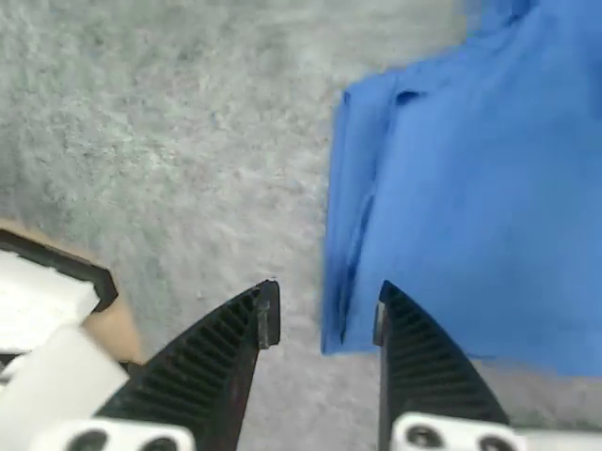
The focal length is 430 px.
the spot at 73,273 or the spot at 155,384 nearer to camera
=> the spot at 155,384
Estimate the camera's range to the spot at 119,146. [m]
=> approximately 0.153 m
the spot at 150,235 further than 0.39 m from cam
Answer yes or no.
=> no
